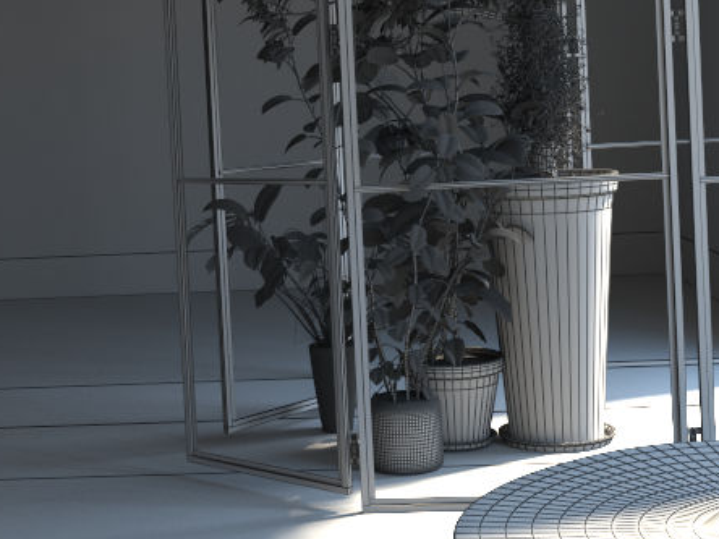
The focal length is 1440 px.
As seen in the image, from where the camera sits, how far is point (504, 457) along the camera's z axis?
5.82m

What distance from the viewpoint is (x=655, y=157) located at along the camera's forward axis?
35.5 feet

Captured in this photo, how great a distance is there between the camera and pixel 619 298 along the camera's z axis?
9.80 metres

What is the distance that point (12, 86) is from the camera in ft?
35.3

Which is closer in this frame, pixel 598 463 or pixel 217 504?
pixel 598 463

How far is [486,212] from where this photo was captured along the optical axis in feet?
18.1

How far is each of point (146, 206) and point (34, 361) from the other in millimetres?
2792

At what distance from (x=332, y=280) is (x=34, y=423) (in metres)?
2.27

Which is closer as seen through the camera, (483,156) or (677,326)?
(677,326)

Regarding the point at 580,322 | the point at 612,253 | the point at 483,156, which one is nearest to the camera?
the point at 483,156

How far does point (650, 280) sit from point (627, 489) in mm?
6739

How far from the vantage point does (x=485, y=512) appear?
151 inches

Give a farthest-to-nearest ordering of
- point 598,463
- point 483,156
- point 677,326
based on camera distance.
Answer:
1. point 483,156
2. point 677,326
3. point 598,463

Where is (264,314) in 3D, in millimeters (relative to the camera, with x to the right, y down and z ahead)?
(-639, 302, 9693)

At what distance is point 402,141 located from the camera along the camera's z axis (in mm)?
6343

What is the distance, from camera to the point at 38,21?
421 inches

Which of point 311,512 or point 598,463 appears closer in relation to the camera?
point 598,463

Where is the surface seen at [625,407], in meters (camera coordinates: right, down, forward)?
(1.19, 0.61, 6.63)

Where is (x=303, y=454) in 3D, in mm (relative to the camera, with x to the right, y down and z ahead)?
(-233, 752, 5975)

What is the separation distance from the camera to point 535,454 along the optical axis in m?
5.86

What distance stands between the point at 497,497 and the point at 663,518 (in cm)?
46

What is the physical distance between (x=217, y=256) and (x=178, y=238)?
0.48 m

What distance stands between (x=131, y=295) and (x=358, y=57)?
18.0 ft
